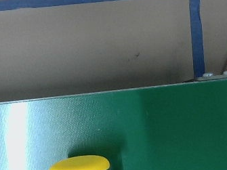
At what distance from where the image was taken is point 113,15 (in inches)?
11.66

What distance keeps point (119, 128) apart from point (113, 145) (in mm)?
12

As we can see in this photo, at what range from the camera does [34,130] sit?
22.8cm

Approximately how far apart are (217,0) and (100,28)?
4.31 inches

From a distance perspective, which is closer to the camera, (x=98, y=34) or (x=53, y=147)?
(x=53, y=147)

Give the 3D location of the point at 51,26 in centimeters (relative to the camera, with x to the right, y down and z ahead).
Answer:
(-5.7, -5.4, 30.3)

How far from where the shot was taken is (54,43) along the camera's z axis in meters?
0.302

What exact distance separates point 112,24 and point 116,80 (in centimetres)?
5.1

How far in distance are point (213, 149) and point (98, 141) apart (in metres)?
0.081

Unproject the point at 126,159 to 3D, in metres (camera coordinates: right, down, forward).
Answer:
(0.009, 0.053, 0.220)

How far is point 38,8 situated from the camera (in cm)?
30.5

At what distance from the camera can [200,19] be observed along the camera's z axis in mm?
286

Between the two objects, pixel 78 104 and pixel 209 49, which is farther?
pixel 209 49

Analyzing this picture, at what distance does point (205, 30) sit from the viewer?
0.286 metres

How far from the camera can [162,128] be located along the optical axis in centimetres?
21.8

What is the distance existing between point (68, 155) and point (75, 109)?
33 millimetres

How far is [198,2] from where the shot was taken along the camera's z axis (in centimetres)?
28.7

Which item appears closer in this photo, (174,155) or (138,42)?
(174,155)

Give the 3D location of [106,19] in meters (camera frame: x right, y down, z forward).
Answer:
(-0.007, -0.060, 0.297)

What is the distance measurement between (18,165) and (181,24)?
183 mm

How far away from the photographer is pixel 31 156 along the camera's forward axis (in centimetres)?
22.8
